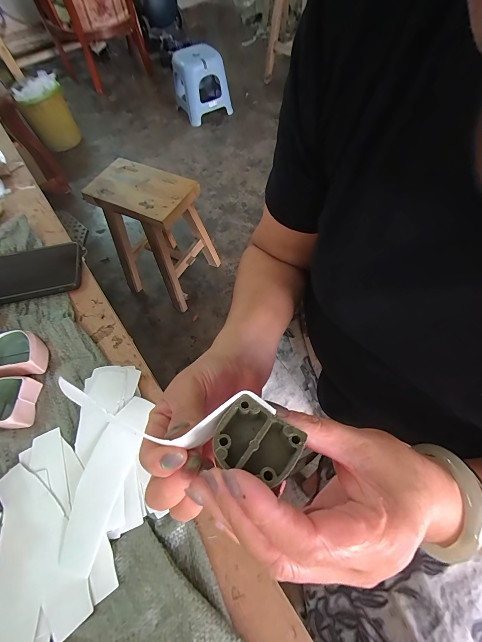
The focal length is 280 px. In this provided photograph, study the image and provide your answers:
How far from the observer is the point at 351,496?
0.488 ft

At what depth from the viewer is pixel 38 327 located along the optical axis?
12.92 inches

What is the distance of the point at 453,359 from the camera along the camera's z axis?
198mm

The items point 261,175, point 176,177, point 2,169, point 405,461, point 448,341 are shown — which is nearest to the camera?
point 405,461

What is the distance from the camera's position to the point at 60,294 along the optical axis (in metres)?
0.36

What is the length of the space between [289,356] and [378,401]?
0.441ft

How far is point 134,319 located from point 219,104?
1530mm

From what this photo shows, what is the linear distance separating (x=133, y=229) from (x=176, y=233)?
282 millimetres

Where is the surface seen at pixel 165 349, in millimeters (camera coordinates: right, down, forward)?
(-288, 111, 1086)

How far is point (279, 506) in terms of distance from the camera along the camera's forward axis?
12.4 centimetres

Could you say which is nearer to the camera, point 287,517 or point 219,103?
point 287,517

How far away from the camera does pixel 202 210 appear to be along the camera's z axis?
4.728 ft

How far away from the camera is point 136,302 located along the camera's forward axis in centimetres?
119.1

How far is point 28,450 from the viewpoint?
0.27m

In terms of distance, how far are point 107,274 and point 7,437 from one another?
1.12 m

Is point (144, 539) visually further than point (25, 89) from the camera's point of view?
No

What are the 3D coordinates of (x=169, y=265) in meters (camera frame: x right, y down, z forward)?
(-0.257, -0.199, 1.017)

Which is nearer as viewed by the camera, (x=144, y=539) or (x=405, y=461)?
(x=405, y=461)

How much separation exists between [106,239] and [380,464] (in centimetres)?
151.5

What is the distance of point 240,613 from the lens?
210mm

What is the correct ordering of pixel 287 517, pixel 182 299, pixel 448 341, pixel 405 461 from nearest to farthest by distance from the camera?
pixel 287 517 < pixel 405 461 < pixel 448 341 < pixel 182 299

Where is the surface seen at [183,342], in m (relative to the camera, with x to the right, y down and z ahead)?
(-0.224, 0.085, 1.104)

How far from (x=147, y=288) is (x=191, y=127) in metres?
1.21
